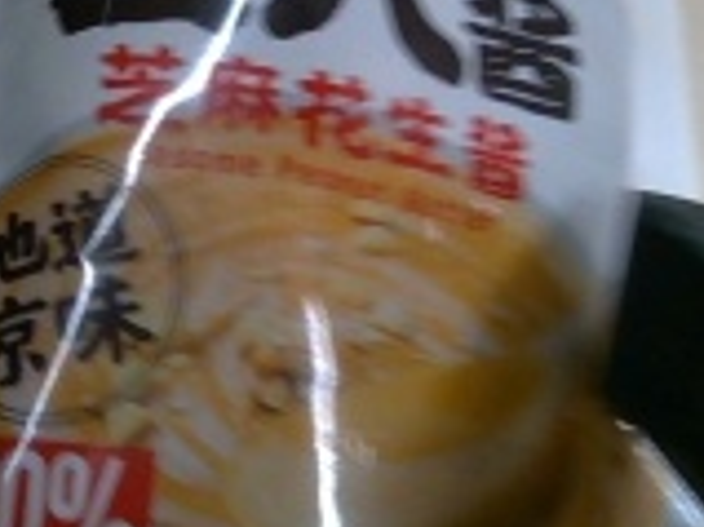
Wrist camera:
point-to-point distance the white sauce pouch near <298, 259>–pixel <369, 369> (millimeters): 12
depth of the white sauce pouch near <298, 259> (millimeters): 89
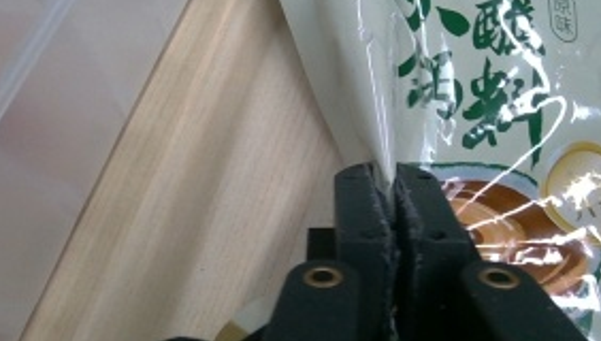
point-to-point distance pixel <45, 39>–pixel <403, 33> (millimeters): 76
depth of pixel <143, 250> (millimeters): 116
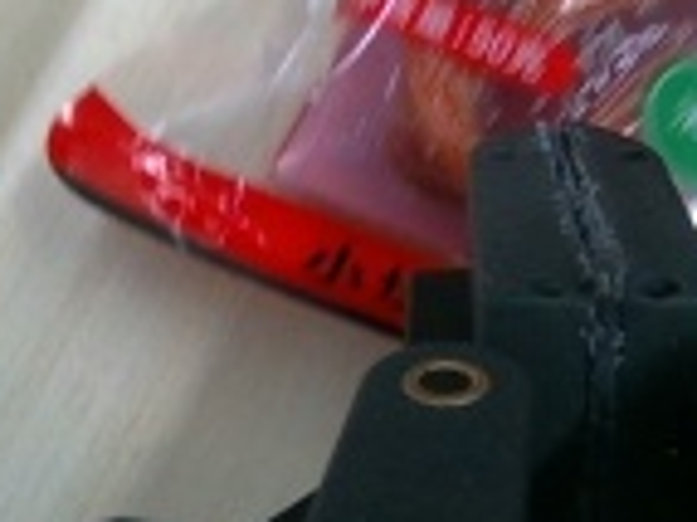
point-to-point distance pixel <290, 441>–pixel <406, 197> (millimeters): 38
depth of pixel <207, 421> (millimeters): 135
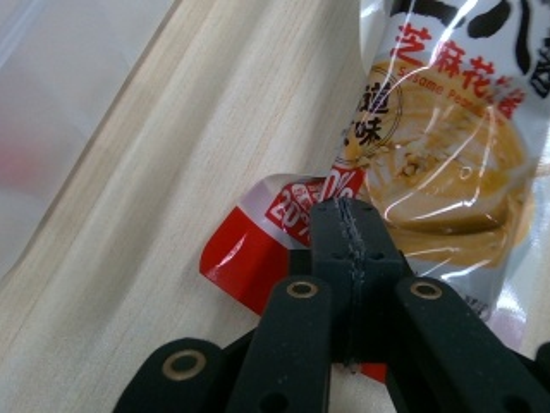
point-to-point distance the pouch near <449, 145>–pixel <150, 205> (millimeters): 87
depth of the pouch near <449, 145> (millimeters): 89
